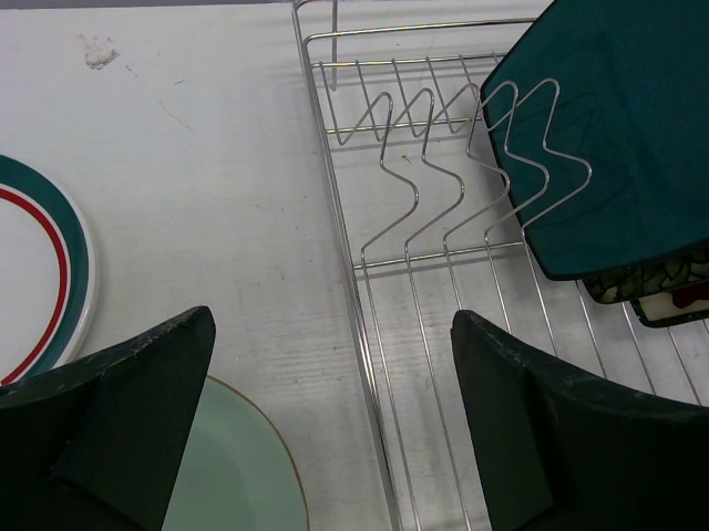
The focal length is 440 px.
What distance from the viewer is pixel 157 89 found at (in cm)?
35.3

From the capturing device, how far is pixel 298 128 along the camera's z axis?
0.35m

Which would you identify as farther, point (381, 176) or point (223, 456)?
point (381, 176)

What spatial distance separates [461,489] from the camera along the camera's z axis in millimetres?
285

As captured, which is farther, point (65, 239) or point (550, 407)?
point (65, 239)

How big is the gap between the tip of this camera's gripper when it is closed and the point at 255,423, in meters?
0.15

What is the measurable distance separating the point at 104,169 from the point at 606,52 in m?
0.35

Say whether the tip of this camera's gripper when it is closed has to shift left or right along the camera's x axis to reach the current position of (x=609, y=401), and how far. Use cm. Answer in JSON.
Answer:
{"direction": "right", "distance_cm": 4.8}

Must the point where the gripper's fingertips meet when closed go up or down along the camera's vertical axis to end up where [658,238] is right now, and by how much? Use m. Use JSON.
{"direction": "up", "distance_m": 0.034}

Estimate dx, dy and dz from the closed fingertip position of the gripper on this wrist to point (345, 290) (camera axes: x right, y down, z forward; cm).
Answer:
(0.5, -0.2, 16.9)

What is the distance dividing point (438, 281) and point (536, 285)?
0.08 meters

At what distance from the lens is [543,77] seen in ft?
0.96

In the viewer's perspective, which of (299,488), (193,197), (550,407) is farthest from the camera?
(193,197)

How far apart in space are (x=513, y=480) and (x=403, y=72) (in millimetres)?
360

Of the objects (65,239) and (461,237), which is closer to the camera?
(65,239)

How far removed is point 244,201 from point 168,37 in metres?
0.17

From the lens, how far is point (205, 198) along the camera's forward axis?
32.8 cm

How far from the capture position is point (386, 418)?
0.29 m

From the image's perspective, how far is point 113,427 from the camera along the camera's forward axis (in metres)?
0.09

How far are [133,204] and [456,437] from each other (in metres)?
0.29

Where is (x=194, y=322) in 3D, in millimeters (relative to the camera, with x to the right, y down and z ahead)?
(-46, 16, 132)

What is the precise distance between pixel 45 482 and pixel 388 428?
0.25 m

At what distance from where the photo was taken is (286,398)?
0.29 m

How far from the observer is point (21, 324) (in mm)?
279

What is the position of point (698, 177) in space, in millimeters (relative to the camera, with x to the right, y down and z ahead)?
(180, -47, 219)

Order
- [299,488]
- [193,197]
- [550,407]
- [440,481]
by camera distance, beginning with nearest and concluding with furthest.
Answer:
[550,407], [299,488], [440,481], [193,197]

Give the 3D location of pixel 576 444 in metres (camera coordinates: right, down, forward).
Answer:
(0.036, 0.027, 0.068)
